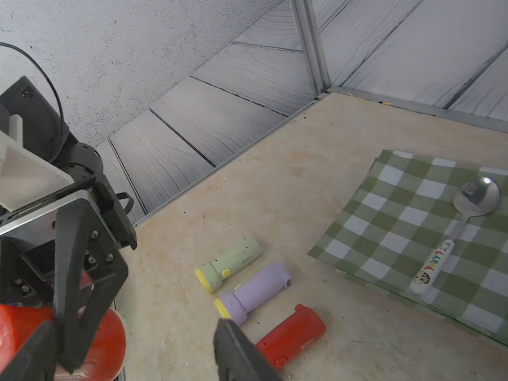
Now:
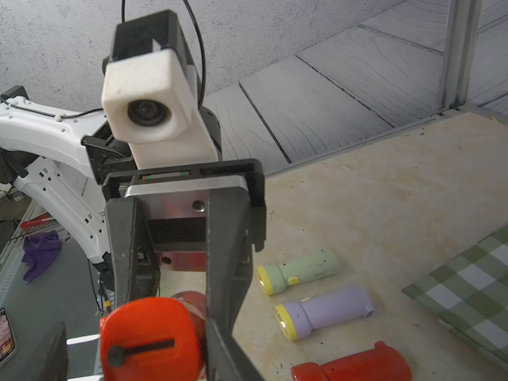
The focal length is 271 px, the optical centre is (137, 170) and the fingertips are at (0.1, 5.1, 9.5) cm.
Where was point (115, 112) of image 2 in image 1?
out of view
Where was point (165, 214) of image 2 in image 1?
[35, 242]
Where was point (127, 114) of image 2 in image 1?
out of view
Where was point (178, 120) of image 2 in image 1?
out of view
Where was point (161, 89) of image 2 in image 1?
out of view
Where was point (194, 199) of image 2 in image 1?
[51, 221]
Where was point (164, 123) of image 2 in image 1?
out of view
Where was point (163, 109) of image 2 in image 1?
out of view
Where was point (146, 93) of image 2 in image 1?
out of view
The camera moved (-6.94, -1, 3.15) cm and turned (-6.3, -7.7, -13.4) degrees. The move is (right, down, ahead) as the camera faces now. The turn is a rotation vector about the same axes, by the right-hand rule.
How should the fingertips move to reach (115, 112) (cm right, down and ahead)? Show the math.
In image 1: out of view, so can't triangulate
Depth by eye ≈ 11.7 cm
Right of the camera = (x - centre x) · depth / focal length = (115 - 137) · 11.7 / 271 = -0.9 cm
Down from the camera = (y - centre y) · depth / focal length = (112 - 170) · 11.7 / 271 = -2.5 cm
From the fingertips = (right, down, depth) - fingertips = (-0.9, -2.5, 11.7) - (0.1, 5.1, 9.5) = (-1.0, -7.6, 2.2) cm
Between the fingers? no
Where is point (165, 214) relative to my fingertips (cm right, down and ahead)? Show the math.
In image 1: (35, 242)
Lens distortion: small
Without the rotation = (35, 242) rotated by (6.3, 7.7, 13.4) degrees = (66, 189)
Shift in x = 66 - 165 = -99 px
Pixels from centre = 66 - 137 = -71 px
Depth = (focal length · move right - pixels from centre · move ahead) / shift = (271 · (-6.94) - (-71) · 3.15) / (-99) = (-1880.74 - (-223.65)) / (-99) = -1657.09 / (-99) = 16.7 cm
Right of the camera ≈ 1.7 cm
Down from the camera ≈ 2.5 cm
From the fingertips = (right, down, depth) - fingertips = (1.7, 2.5, 16.7) - (0.1, 5.1, 9.5) = (1.6, -2.6, 7.2) cm
Between the fingers? no
